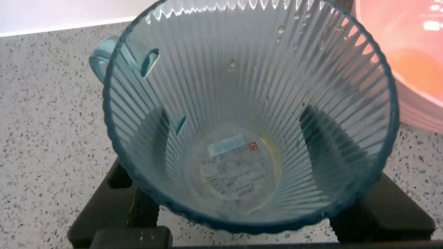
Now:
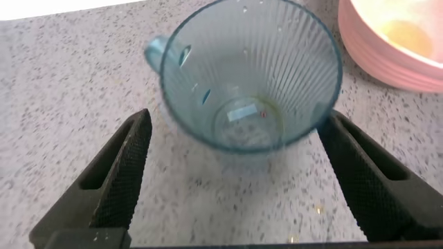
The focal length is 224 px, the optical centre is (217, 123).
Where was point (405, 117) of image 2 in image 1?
[420, 156]
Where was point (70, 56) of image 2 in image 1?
[61, 76]
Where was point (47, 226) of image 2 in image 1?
on the gripper
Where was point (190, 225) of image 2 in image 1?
out of view
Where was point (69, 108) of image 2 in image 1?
[57, 134]
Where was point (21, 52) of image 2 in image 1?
[11, 70]
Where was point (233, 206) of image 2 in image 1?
out of view
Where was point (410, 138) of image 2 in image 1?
[426, 181]
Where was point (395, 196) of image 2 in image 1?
on the gripper
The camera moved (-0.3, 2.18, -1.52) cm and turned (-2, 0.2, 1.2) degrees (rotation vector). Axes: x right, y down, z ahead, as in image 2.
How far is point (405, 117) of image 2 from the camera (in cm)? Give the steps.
In image 1: (420, 156)
Lens distortion: small
Corrected for the turn = (420, 156) rotated by (2, -0.2, -1.2) degrees = (418, 144)
Parallax in y = 144 - 117 = 27 px
Pixels from centre = 144 - 123 = 21 px
Depth = (focal length × move down - pixels from centre × move ahead) / parallax = (224 × 2.18 - 21 × (-1.52)) / 27 = (488.32 - (-31.92)) / 27 = 520.24 / 27 = 19.3 cm
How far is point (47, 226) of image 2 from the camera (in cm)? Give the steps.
In image 1: it moves with the camera, so can't triangulate
Depth ≈ 6.3 cm
